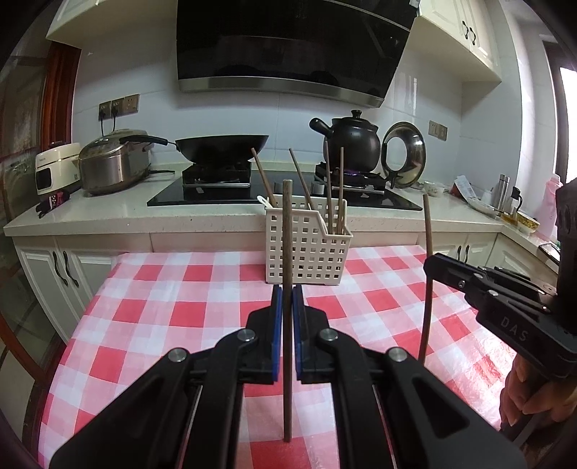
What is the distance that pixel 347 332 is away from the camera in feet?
1.00

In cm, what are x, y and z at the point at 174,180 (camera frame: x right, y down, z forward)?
(-42.3, -21.2, 73.3)

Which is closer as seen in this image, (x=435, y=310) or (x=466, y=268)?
(x=466, y=268)

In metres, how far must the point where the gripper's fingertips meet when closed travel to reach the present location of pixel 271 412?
0.17

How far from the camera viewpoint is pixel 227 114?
2.805 ft

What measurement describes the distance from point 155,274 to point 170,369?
0.41 meters

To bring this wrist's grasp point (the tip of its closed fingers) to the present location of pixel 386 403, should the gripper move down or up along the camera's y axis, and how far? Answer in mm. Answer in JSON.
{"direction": "down", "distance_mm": 21}

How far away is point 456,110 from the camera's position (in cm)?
96.5

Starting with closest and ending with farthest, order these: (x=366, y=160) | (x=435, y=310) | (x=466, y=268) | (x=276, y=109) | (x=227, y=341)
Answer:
(x=227, y=341), (x=466, y=268), (x=435, y=310), (x=366, y=160), (x=276, y=109)

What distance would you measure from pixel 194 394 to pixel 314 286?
0.36 metres

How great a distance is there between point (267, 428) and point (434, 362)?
249mm

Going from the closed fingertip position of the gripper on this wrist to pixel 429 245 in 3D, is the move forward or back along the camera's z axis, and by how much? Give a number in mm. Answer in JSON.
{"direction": "forward", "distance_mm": 28}

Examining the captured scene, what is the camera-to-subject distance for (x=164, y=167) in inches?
34.62

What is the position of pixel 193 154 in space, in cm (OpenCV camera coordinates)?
(-27.6, -24.2, 58.1)

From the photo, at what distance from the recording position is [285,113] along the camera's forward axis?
0.90 metres

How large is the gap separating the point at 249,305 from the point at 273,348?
288mm

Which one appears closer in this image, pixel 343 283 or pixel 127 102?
pixel 343 283

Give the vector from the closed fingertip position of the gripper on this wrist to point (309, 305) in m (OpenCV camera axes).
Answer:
(0.037, 0.078, 0.230)

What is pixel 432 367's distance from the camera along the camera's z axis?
231 mm

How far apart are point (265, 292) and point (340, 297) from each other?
133 mm

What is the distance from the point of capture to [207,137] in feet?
1.72

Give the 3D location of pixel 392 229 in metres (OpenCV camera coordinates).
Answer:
(0.272, -0.022, 0.532)

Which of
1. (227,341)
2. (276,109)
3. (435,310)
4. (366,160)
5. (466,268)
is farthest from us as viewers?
(276,109)

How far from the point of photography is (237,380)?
2.37 inches

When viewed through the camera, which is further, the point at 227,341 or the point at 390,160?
the point at 390,160

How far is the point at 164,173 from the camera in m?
0.86

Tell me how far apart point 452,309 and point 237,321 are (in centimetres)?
40.7
